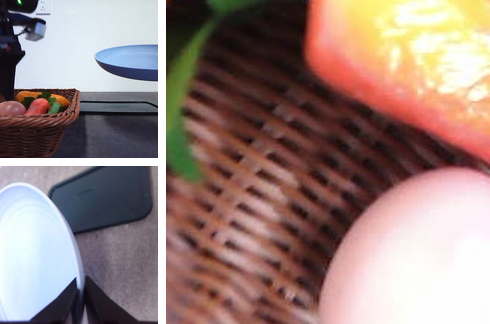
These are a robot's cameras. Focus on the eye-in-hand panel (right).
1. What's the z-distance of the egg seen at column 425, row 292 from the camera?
14.1 cm
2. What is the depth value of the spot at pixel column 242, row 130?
18.5 cm
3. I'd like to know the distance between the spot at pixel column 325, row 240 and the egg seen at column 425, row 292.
4.9 cm
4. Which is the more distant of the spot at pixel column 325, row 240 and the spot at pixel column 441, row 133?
The spot at pixel column 325, row 240
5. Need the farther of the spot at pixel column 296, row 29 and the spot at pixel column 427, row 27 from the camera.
The spot at pixel column 296, row 29
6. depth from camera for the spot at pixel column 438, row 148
17.5 cm
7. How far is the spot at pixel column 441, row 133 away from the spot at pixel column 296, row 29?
5.5 cm
